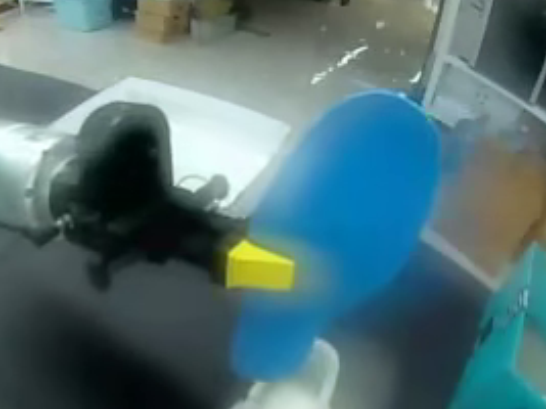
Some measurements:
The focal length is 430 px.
[INFO] more remote of point (62, 86) and point (185, 19): point (185, 19)
[INFO] point (328, 9) distance from viewpoint (cm): 489
[INFO] closer one (point (187, 150), point (129, 354)): point (129, 354)
[INFO] camera-to-point (416, 270) distance (cm): 73
[INFO] real distance point (328, 9) to point (416, 270) (cm): 488
[INFO] Distance (point (62, 86), point (86, 48)) (cm): 247
[INFO] depth of point (86, 48) (cm): 312
